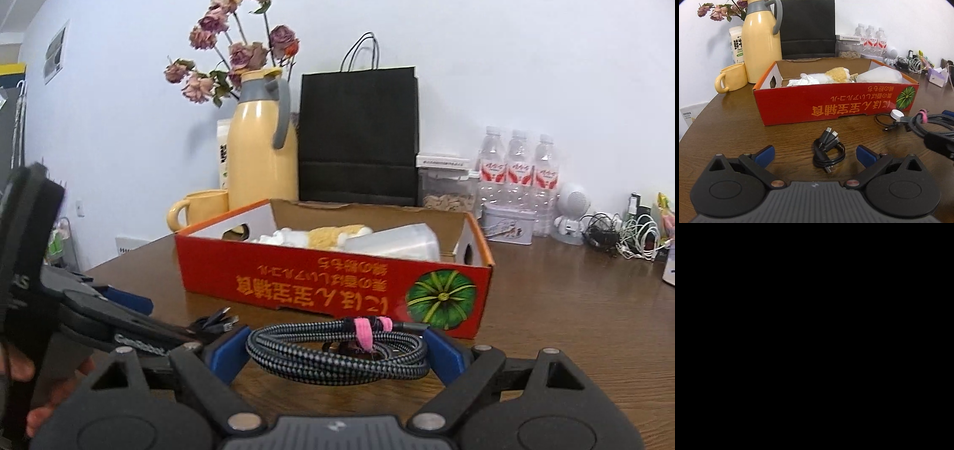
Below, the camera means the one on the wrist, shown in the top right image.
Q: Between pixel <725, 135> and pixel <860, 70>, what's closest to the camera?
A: Of pixel <725, 135> and pixel <860, 70>, the lower depth value goes to pixel <725, 135>.
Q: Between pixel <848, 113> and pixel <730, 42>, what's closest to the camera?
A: Of pixel <848, 113> and pixel <730, 42>, the lower depth value goes to pixel <848, 113>.
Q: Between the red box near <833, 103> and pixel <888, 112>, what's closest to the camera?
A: Of the red box near <833, 103> and pixel <888, 112>, the lower depth value goes to the red box near <833, 103>.
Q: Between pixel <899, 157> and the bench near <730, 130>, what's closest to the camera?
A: Of pixel <899, 157> and the bench near <730, 130>, the lower depth value goes to pixel <899, 157>.
